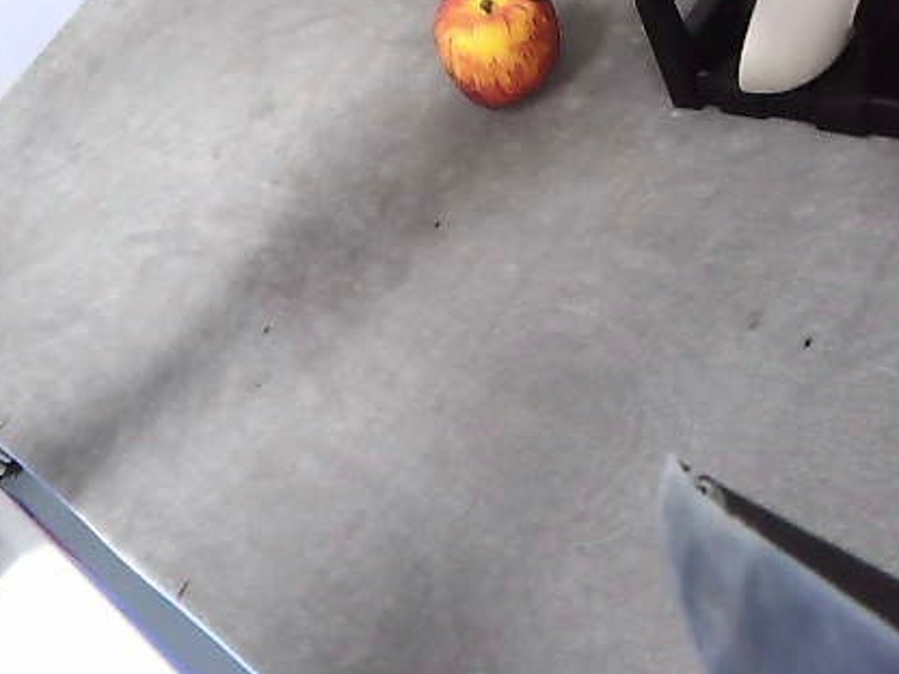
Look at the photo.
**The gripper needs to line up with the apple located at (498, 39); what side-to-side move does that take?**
0.084 m to the right, roughly.

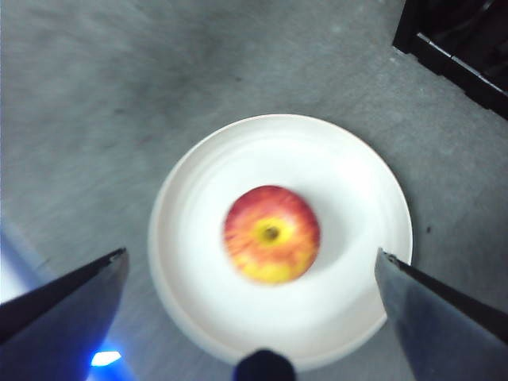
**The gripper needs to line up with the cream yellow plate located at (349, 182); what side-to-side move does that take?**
0.073 m to the right, roughly.

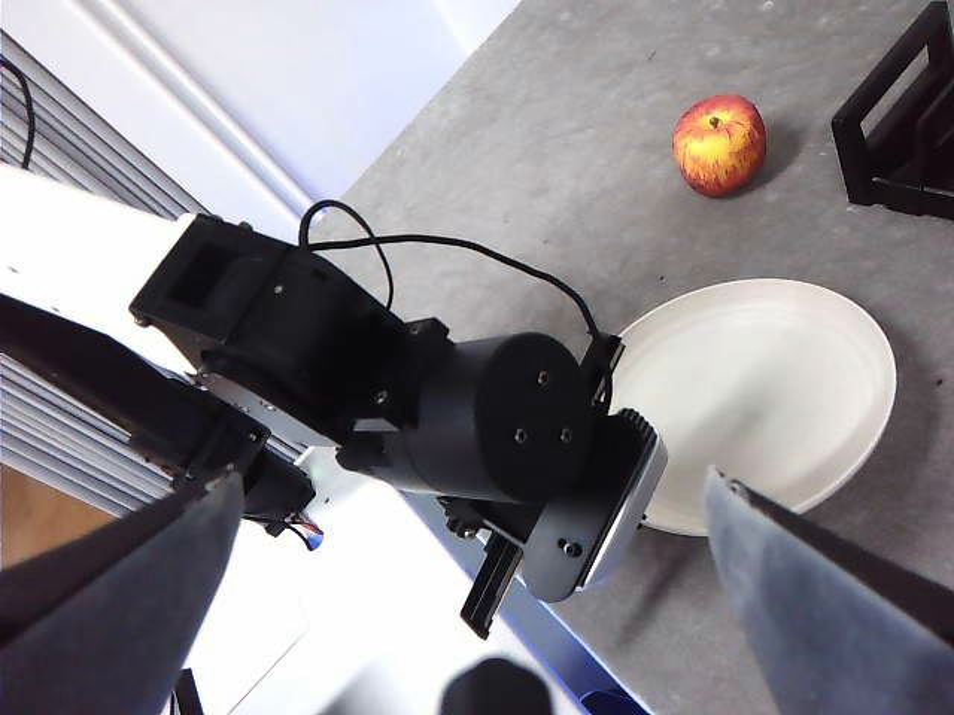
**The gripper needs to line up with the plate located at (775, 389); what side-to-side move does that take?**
0.189 m to the right, roughly.

